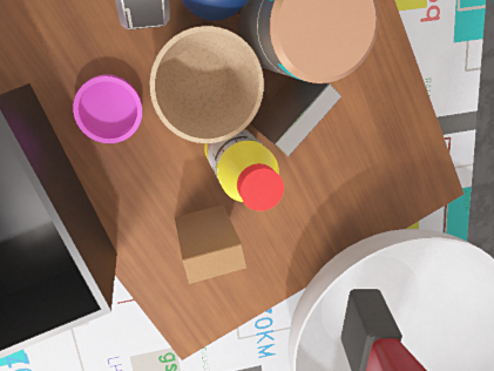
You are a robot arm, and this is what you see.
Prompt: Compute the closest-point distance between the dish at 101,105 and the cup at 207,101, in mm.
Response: 16

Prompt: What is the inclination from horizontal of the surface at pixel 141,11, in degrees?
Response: 49

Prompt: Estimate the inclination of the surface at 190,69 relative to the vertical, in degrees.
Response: 90

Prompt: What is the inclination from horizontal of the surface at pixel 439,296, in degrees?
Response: 33

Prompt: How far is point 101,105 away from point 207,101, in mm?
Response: 89

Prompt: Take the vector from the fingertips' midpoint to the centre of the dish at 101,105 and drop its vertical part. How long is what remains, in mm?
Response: 30

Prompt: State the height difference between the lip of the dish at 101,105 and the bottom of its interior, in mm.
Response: 16

